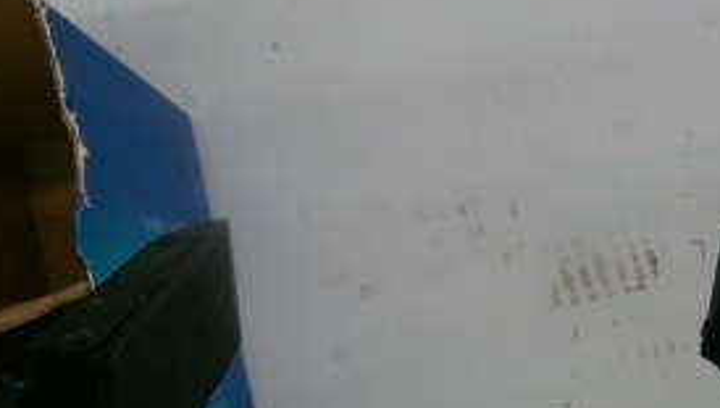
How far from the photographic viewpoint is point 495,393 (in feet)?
1.111

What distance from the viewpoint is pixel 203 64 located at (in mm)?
354

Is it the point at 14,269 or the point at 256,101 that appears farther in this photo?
the point at 256,101

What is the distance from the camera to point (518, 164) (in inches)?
13.64

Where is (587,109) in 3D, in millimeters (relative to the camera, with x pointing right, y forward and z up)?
(143, 348, 60)

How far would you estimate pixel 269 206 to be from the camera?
0.348 m

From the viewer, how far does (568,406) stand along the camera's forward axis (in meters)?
0.337

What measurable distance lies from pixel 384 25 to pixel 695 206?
22.6 centimetres

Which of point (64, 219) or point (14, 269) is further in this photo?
point (64, 219)

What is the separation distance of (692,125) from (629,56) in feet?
0.196

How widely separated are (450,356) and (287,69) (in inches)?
7.86

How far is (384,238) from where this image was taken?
1.133 feet

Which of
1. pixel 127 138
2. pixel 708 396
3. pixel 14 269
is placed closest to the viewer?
pixel 127 138

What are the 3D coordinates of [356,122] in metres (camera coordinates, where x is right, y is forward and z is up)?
(-0.002, 0.350, 0.049)

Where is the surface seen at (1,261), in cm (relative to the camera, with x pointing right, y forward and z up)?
(-18.0, 30.3, -2.9)

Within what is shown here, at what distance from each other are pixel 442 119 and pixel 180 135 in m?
0.152

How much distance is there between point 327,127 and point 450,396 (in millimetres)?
178

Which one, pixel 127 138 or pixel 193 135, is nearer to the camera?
pixel 127 138

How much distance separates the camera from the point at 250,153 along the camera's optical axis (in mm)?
350

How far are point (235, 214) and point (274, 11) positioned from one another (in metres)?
0.126

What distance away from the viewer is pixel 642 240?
1.123 ft

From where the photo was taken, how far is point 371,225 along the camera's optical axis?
0.346 meters

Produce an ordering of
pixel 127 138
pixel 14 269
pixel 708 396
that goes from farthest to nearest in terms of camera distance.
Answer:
pixel 708 396, pixel 14 269, pixel 127 138
